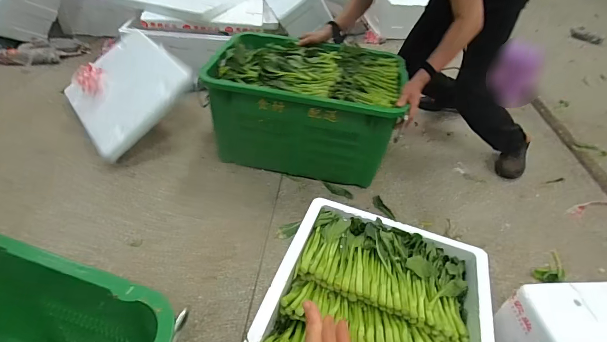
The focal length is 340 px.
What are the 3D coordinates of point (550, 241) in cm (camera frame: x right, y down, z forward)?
(85.1, 24.3, 119.2)

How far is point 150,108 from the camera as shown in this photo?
123.5cm

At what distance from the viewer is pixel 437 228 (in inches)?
46.22

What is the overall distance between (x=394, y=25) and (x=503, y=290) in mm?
2075

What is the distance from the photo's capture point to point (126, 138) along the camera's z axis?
3.939 feet

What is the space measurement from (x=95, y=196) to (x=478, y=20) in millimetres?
1320

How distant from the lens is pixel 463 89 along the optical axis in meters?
1.466

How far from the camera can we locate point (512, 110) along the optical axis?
77.30 inches

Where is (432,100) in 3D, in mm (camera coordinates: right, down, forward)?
(648, -354, 1732)

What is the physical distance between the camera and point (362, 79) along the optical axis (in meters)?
1.202

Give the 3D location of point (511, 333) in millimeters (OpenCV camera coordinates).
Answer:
(437, 341, 729)

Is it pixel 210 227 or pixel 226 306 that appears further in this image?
pixel 210 227

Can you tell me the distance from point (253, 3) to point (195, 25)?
0.356 metres

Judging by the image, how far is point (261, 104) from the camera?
107.4 centimetres

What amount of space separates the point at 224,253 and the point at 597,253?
1.232 meters

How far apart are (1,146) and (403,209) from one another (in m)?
1.547

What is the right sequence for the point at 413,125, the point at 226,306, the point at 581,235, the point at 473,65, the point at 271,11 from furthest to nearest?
the point at 271,11, the point at 413,125, the point at 473,65, the point at 581,235, the point at 226,306

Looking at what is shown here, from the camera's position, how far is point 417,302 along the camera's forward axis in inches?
27.53

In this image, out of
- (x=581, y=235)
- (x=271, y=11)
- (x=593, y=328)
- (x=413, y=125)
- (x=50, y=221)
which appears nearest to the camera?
(x=593, y=328)

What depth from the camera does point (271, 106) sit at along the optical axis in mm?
1077

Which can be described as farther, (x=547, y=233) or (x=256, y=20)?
(x=256, y=20)

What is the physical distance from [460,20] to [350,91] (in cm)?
37.6

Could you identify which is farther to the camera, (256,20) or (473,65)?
(256,20)
